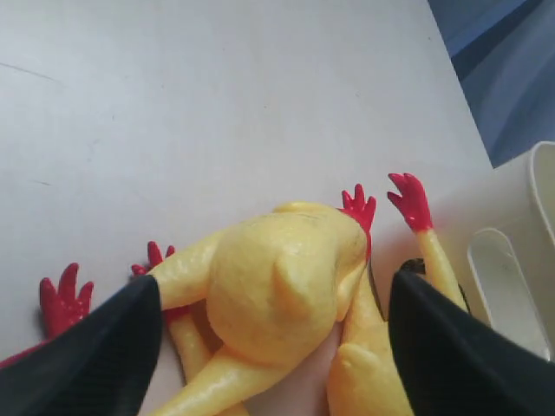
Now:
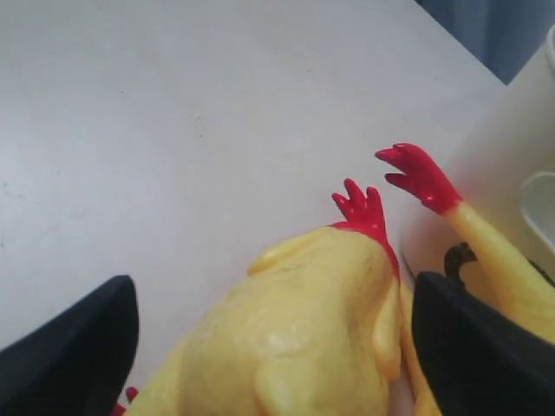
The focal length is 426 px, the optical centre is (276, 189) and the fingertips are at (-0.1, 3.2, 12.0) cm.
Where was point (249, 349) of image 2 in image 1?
[278, 243]
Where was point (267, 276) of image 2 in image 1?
[293, 214]
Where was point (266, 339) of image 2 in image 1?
[290, 242]
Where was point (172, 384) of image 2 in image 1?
[210, 250]
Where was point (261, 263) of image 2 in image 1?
[288, 207]
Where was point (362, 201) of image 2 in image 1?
[361, 204]
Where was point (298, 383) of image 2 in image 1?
[304, 270]
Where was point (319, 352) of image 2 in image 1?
[319, 262]
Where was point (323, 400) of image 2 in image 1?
[313, 286]
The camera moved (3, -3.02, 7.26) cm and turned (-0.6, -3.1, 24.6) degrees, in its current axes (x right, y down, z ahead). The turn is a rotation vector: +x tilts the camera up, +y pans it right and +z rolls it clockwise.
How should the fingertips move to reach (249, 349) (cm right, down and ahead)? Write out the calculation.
Same point in image 1: (278, 243)
Lens distortion: small
Without the rotation = (278, 243) rotated by (0.6, 3.1, -24.6) degrees = (322, 228)
Parallax in y = 228 − 349 = -121 px
Pixels from centre = 228 − 189 = 39 px
Depth = (focal length × move down − pixels from centre × move ahead) ÷ parallax = (426 × (-3.02) − 39 × 7.26) ÷ (-121) = (-1286.52 − 283.14) ÷ (-121) = -1569.66 ÷ (-121) = 13.0 cm
Right of the camera = (x − centre x) × depth ÷ focal length = (249 − 276) × 13.0 ÷ 426 = -0.8 cm
Down from the camera = (y − centre y) × depth ÷ focal length = (349 − 189) × 13.0 ÷ 426 = 4.9 cm
From the fingertips = (right, down, depth) − fingertips = (-0.8, 4.9, 13.0) − (-0.1, 3.2, 12.0) = (-0.7, 1.7, 1.0) cm
Would closing now pinch that exact spot? no
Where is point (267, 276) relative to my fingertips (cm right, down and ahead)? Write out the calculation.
Same point in image 1: (293, 214)
Lens distortion: small
Without the rotation = (293, 214) rotated by (0.6, 3.1, -24.6) degrees = (323, 195)
Parallax in y = 195 − 276 = -81 px
Pixels from centre = 195 − 189 = 6 px
Depth = (focal length × move down − pixels from centre × move ahead) ÷ parallax = (426 × (-3.02) − 6 × 7.26) ÷ (-81) = (-1286.52 − 43.56) ÷ (-81) = -1330.08 ÷ (-81) = 16.4 cm
Right of the camera = (x − centre x) × depth ÷ focal length = (267 − 276) × 16.4 ÷ 426 = -0.3 cm
Down from the camera = (y − centre y) × depth ÷ focal length = (276 − 189) × 16.4 ÷ 426 = 3.3 cm
From the fingertips = (right, down, depth) − fingertips = (-0.3, 3.3, 16.4) − (-0.1, 3.2, 12.0) = (-0.2, 0.1, 4.4) cm
Would closing now pinch that exact spot? no
